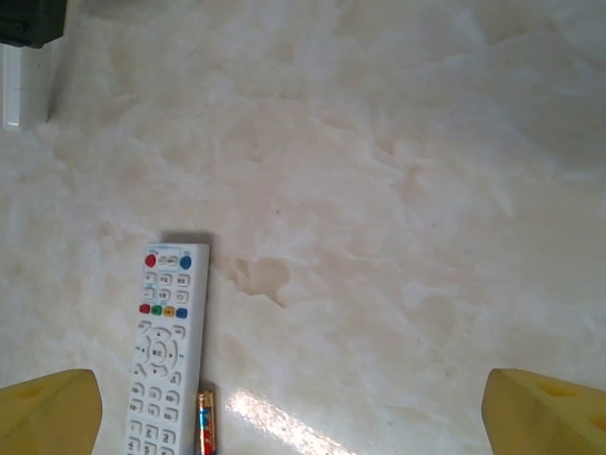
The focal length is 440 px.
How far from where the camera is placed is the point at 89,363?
0.331m

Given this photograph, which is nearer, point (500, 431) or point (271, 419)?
point (500, 431)

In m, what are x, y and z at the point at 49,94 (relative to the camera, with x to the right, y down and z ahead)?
(-0.227, -0.119, 0.381)

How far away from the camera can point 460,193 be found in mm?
230

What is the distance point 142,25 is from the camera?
1.124ft

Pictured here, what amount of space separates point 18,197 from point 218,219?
22.8 centimetres

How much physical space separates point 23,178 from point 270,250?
0.269 meters

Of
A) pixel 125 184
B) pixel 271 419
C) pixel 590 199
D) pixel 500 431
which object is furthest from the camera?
pixel 125 184

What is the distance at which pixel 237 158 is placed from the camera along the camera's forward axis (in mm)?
292

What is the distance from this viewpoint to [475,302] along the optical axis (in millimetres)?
222

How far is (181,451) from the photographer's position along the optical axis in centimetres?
26.8

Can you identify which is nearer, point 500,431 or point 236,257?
point 500,431

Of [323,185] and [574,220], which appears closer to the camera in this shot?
[574,220]

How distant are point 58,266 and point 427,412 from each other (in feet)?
1.004

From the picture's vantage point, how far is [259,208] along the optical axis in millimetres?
281

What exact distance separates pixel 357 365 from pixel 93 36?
1.124 ft

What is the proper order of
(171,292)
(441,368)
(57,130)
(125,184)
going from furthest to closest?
(57,130) → (125,184) → (171,292) → (441,368)

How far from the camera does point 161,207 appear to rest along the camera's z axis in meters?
0.316

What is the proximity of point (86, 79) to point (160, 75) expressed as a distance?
0.282 feet

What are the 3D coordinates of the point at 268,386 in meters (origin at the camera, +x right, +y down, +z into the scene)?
(-0.021, 0.097, 0.266)

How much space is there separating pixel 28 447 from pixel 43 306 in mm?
341

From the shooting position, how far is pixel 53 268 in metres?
0.360

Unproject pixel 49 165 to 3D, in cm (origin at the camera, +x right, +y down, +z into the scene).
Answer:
(-22.4, -5.5, 37.6)
